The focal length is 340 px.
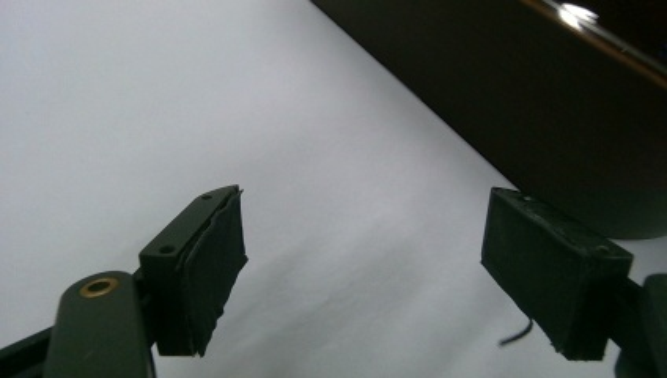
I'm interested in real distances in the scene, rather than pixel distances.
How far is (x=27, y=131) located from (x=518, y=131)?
0.685ft

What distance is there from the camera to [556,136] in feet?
0.383

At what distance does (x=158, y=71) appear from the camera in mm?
175

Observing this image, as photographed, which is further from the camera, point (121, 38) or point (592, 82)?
point (121, 38)

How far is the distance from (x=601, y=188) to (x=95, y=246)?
0.182m

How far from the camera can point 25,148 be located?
0.484 ft

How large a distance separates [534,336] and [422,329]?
39mm

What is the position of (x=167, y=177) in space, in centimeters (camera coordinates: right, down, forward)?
(-7.0, -0.5, 14.3)

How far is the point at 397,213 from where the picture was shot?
0.138 metres

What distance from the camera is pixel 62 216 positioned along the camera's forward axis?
0.434 ft

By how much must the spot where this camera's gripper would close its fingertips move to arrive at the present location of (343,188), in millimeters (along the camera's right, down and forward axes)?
(-5, -8, 30)

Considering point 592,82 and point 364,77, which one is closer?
point 592,82

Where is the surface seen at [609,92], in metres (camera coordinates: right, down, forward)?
(0.079, -0.028, 0.097)

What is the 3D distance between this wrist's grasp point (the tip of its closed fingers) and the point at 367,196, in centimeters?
2.9

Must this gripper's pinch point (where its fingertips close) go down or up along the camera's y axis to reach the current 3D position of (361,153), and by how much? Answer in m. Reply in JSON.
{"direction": "up", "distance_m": 0.023}

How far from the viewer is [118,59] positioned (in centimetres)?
17.9

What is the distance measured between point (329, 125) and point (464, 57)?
0.064 m

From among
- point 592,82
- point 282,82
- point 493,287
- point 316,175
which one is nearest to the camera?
point 592,82

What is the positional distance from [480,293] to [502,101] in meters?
0.072

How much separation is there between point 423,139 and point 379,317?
0.083 m

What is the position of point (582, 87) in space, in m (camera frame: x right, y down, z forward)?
(0.075, -0.031, 0.102)

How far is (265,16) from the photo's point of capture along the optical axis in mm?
203

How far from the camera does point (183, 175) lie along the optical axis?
0.144 metres

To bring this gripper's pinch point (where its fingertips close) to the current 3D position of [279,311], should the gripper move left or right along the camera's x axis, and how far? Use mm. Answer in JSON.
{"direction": "left", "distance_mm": 28}

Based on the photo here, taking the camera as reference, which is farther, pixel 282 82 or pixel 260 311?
pixel 282 82

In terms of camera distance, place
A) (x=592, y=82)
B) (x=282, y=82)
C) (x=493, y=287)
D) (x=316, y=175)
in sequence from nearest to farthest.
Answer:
(x=592, y=82), (x=493, y=287), (x=316, y=175), (x=282, y=82)

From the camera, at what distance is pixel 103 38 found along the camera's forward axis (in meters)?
0.187
